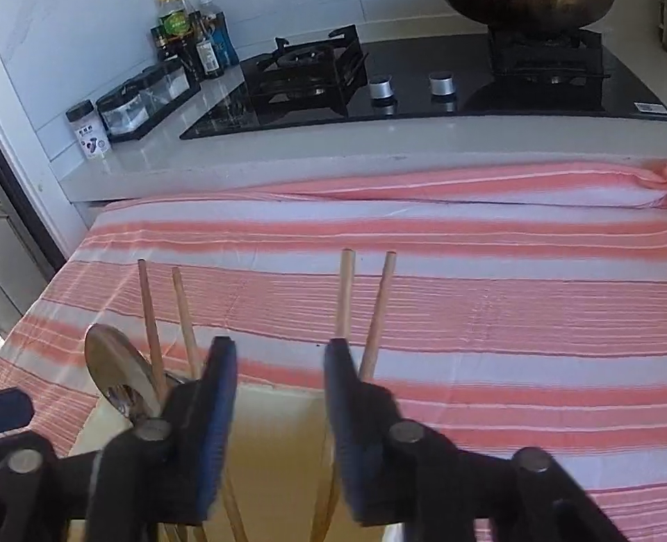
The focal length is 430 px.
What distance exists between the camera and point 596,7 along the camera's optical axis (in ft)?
1.443

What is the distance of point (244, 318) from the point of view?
395 mm

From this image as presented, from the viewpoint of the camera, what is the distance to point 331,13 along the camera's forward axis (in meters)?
0.878

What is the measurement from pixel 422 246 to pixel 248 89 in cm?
47.9

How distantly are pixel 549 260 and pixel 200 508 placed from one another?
378 millimetres

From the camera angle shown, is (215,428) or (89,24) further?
(89,24)

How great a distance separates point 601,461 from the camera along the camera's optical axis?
0.743ft

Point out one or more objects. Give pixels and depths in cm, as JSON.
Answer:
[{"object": "holder", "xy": [285, 422], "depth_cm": 19.1}, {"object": "spoon", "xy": [115, 367], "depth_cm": 17.9}, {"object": "chopsticks", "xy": [344, 298], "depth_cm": 37.3}]

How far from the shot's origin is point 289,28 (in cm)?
92.4

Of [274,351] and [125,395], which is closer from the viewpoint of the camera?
[125,395]

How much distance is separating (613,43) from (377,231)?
0.700 meters

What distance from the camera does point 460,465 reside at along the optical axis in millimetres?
75

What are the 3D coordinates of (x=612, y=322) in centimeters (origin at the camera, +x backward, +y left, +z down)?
(-30.2, -23.6, 4.7)

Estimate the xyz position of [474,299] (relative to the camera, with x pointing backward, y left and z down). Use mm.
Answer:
(-357, -123, 26)

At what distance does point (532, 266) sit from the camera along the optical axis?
36.8 cm

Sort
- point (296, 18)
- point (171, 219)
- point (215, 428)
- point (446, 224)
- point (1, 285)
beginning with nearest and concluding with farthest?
point (215, 428) < point (446, 224) < point (171, 219) < point (296, 18) < point (1, 285)

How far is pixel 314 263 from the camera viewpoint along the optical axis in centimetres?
43.3

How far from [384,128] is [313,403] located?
41.5 cm
